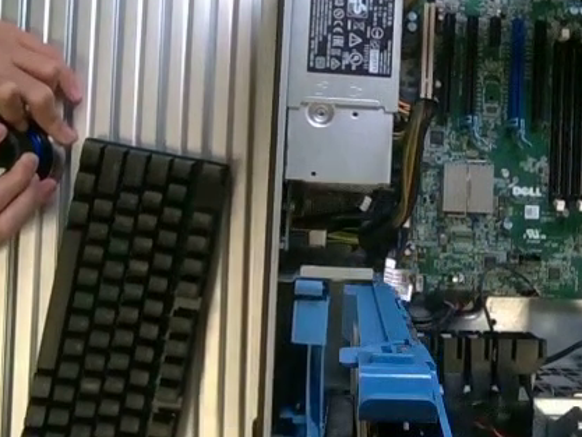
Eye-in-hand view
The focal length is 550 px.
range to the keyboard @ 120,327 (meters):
0.465
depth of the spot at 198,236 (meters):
0.457
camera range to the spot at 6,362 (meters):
0.507
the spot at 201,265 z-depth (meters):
0.458
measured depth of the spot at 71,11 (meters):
0.496
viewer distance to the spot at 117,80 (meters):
0.494
